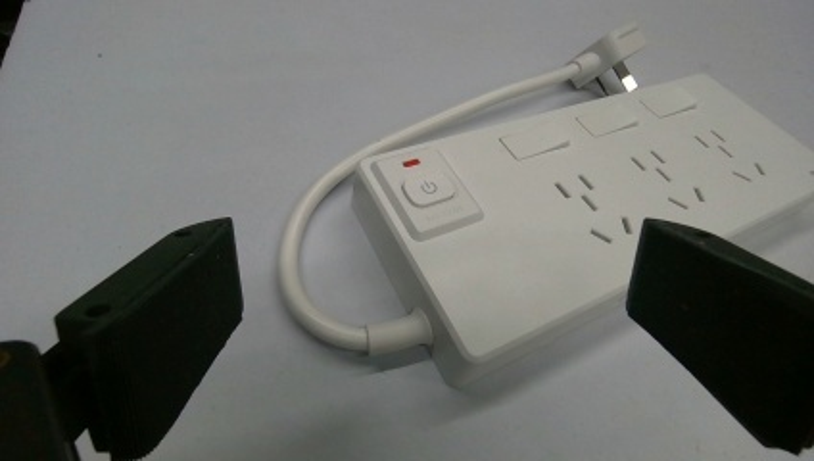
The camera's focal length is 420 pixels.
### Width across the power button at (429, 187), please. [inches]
0.7in

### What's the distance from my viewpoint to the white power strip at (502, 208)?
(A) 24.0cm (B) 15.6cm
(B) 15.6cm

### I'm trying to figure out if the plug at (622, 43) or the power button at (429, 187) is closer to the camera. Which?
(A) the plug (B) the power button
(B) the power button

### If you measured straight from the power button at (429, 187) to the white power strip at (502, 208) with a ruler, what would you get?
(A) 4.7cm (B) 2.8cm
(B) 2.8cm

